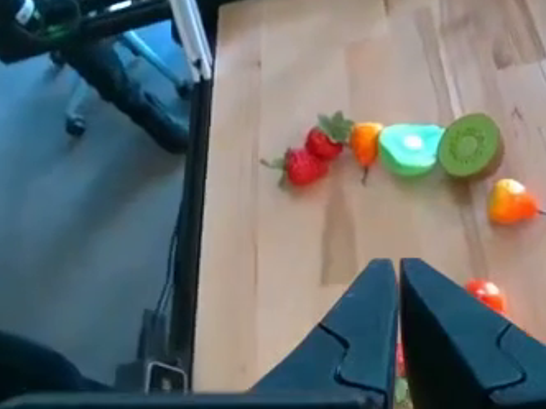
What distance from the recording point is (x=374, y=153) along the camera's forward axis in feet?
1.387

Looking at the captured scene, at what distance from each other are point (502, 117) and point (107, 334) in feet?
4.183

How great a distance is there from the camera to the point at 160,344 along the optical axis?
401mm

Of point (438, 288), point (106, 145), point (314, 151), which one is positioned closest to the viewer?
point (438, 288)

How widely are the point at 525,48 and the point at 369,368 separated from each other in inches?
17.71

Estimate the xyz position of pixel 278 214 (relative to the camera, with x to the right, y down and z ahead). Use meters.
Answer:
(0.007, 0.008, 0.447)

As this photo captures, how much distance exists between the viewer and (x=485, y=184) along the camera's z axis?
38.8cm

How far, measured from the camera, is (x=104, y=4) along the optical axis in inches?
26.25

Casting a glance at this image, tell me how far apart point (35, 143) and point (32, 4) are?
1388mm

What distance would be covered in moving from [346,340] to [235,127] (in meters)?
0.452

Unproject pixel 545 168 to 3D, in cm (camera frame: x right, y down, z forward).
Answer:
(20.6, -2.7, 37.6)

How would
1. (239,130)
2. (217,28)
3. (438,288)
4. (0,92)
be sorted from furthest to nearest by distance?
(0,92) → (217,28) → (239,130) → (438,288)

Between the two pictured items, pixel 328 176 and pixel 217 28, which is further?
pixel 217 28

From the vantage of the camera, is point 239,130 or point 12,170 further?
point 12,170

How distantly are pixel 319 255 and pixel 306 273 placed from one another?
0.017 meters

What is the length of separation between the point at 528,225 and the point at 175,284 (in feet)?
0.925

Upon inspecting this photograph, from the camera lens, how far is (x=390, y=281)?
3.50 inches

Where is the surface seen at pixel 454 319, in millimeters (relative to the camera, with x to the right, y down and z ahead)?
(26, 16, 73)

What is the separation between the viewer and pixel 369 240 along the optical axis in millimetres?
405

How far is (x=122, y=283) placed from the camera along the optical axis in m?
1.520

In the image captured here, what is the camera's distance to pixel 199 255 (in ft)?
1.505

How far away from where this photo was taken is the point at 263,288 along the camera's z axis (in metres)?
0.420

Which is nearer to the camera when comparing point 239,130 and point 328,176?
point 328,176
